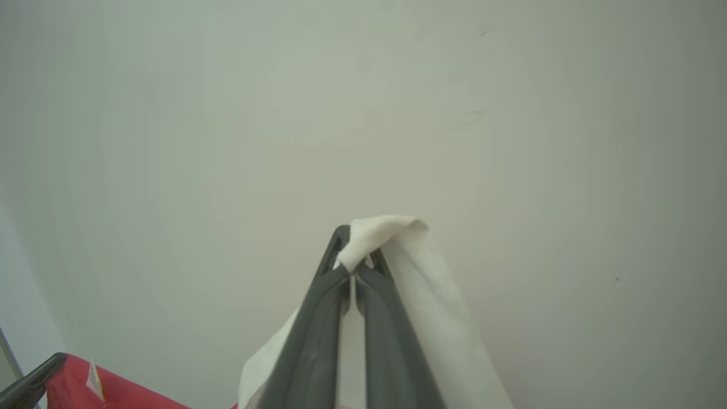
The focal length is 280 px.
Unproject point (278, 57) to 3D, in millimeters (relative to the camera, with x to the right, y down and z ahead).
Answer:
(-116, -228, 373)

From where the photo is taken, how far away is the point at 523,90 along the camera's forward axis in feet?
1.111

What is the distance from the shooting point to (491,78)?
341 mm

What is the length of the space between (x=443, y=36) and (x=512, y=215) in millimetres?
243

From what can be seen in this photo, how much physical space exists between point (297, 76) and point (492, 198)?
30.7 centimetres

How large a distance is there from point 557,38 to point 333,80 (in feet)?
0.903

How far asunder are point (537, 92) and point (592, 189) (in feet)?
0.462

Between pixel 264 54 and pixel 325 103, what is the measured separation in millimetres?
107

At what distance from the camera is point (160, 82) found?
1.334 feet

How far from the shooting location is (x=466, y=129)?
1.172 feet

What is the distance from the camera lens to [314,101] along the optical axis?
1.235 ft

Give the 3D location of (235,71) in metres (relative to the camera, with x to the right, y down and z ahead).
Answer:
(-0.180, -0.216, 0.386)

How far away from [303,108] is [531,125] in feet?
0.973

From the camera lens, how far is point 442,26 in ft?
1.109

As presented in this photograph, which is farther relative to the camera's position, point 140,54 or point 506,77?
point 140,54

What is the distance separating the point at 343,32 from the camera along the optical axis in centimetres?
35.5

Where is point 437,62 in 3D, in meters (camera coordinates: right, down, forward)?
(0.091, -0.204, 0.346)

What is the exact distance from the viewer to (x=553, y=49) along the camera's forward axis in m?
0.323

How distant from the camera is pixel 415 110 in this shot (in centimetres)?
36.1

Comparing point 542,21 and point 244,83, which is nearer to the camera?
point 542,21
